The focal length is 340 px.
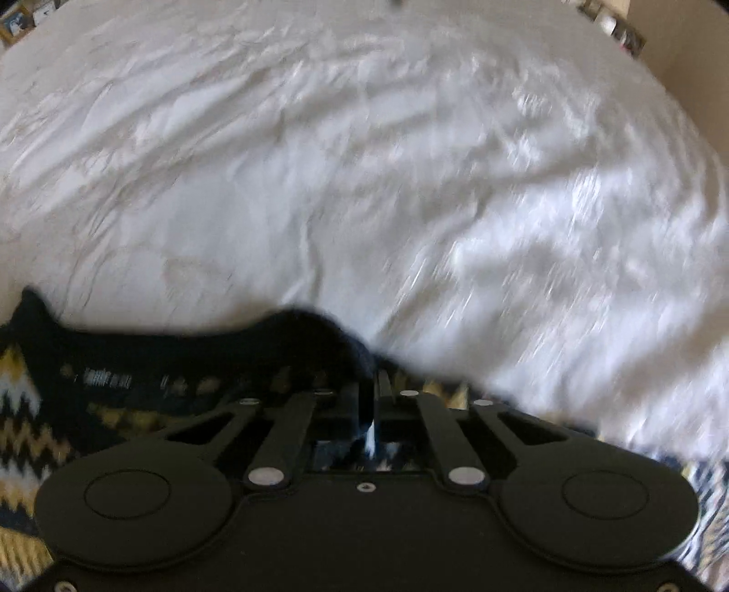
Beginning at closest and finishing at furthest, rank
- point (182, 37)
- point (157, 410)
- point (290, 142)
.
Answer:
point (157, 410) < point (290, 142) < point (182, 37)

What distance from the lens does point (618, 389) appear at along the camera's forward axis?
168mm

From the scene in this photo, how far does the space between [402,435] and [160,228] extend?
0.546 feet

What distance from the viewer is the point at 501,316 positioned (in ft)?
0.57

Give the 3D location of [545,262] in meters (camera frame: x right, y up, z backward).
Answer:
(0.110, 0.022, -0.193)

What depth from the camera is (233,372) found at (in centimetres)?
12.7

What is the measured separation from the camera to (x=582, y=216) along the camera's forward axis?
0.22 m

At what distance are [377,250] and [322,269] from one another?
30 mm

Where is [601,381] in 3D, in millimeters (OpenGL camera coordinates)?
(142, -51, -168)

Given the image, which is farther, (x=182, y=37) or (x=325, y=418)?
(x=182, y=37)

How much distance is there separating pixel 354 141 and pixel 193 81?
0.16 meters

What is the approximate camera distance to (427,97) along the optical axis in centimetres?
24.3

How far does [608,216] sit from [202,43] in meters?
0.42

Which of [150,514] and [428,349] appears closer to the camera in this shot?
[150,514]

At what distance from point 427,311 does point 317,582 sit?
14.2 cm

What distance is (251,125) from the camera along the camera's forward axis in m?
0.20

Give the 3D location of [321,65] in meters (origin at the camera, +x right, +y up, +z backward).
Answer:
(-0.043, 0.201, -0.243)

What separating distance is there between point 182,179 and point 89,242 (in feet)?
0.24

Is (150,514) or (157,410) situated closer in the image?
(150,514)

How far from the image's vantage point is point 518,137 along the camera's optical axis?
0.24 meters

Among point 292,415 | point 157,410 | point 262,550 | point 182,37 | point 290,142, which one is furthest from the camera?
point 182,37

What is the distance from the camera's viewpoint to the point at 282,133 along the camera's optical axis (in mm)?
201

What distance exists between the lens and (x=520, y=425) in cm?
7.6
